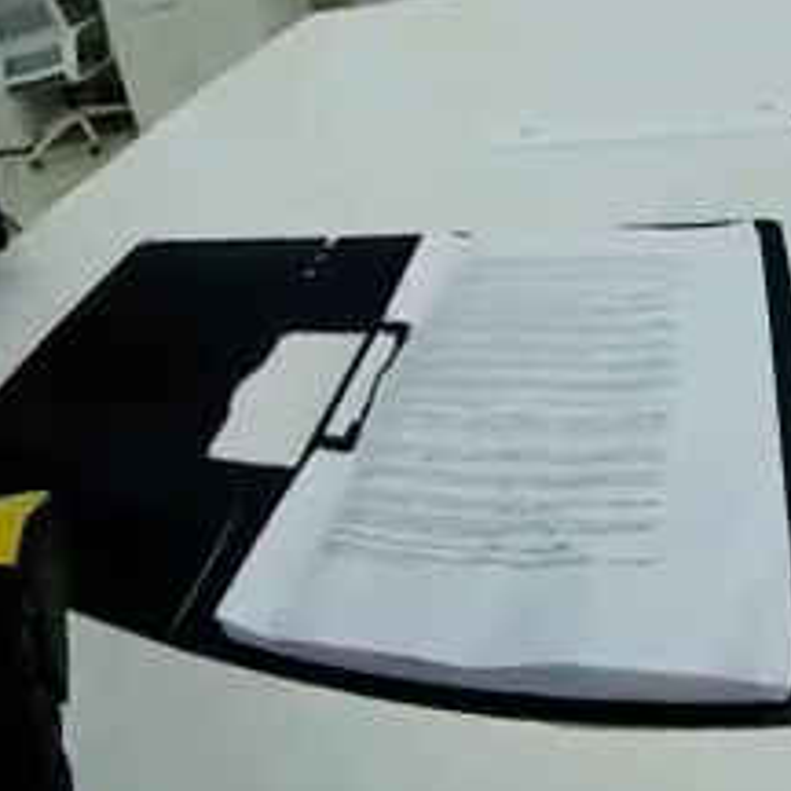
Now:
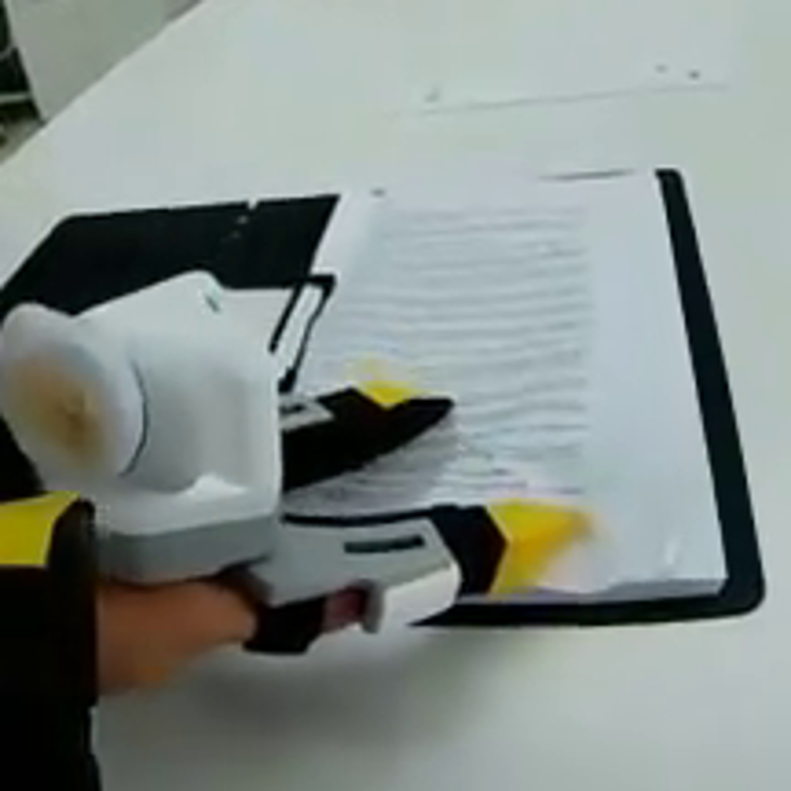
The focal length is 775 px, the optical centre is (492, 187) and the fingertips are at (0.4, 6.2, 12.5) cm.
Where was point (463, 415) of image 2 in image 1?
[531, 482]
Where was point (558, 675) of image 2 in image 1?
[610, 772]
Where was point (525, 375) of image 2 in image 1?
[601, 441]
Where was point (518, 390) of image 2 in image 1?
[592, 456]
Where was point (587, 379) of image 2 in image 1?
[667, 447]
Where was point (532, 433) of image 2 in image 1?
[603, 506]
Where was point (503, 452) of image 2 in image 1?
[569, 524]
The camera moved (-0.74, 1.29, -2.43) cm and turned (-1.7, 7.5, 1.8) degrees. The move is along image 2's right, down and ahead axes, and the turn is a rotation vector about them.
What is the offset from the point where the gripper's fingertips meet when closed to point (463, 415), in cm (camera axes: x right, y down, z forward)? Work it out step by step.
Same point in image 1: (531, 482)
Lens distortion: too large to triangulate
Depth: about 33.2 cm
Right of the camera: about -1.3 cm
Down from the camera: about 10.1 cm
From the fingertips = (right, down, depth) - fingertips = (-1.3, 10.1, 33.2) - (0.4, 6.2, 12.5) = (-1.7, 3.9, 20.7) cm
Between the fingers? no
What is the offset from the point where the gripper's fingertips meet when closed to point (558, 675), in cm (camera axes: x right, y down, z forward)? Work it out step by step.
Same point in image 1: (610, 772)
Lens distortion: too large to triangulate
Depth: about 22.9 cm
Right of the camera: about 2.3 cm
Down from the camera: about 16.9 cm
From the fingertips = (right, down, depth) - fingertips = (2.3, 16.9, 22.9) - (0.4, 6.2, 12.5) = (1.9, 10.7, 10.4) cm
Between the fingers? no
